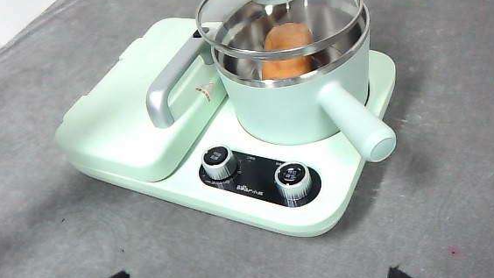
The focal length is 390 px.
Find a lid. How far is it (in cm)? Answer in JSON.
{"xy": [235, 22], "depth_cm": 38.4}
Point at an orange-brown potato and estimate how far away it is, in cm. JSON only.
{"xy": [289, 35], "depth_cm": 37.8}
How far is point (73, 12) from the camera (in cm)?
86.5
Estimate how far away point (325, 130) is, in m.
0.40
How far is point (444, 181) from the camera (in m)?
0.41
